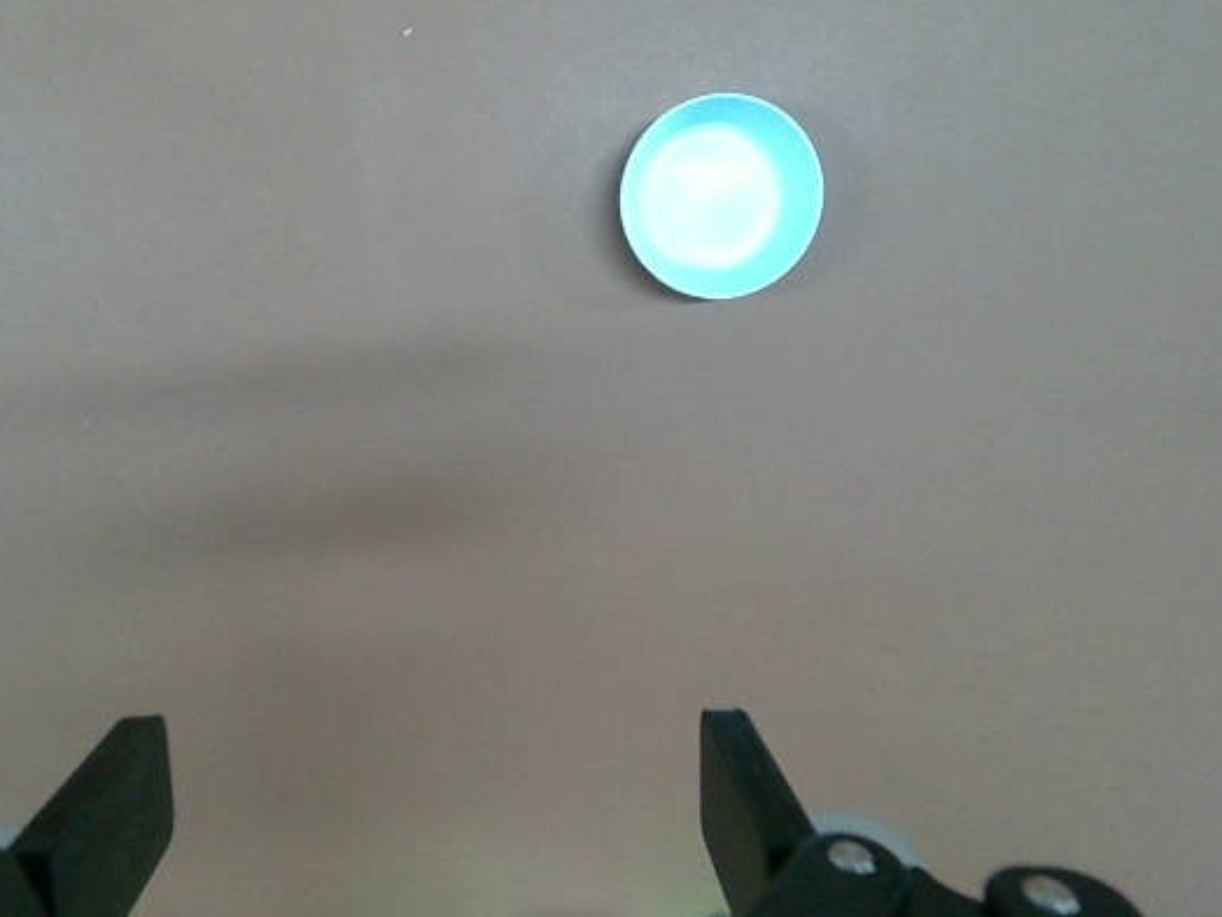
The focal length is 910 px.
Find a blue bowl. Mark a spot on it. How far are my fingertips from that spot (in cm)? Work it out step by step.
Where the fingertips would meet: at (436, 726), depth ≈ 16.4 cm
Blue bowl: at (719, 190), depth ≈ 56.9 cm
Forward = object depth - fingertip depth = 56.9 - 16.4 = 40.5 cm
Right of the fingertips ≈ 15.2 cm
Down from the fingertips ≈ -19.1 cm
Distance = √(forward² + right² + down²) = √(40.5² + 15.2² + (-19.1)²) = 47.3 cm
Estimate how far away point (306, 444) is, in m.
0.625
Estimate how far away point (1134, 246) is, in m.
0.565
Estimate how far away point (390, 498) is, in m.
0.630
